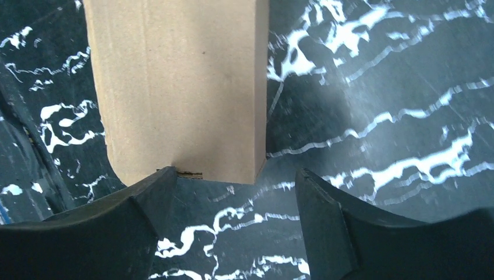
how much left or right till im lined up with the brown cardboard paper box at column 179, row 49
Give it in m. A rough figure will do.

0.03 metres left

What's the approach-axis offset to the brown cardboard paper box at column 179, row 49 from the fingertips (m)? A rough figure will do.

About 0.04 metres

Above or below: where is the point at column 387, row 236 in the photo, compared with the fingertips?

Below

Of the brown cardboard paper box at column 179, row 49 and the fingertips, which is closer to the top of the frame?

The brown cardboard paper box at column 179, row 49

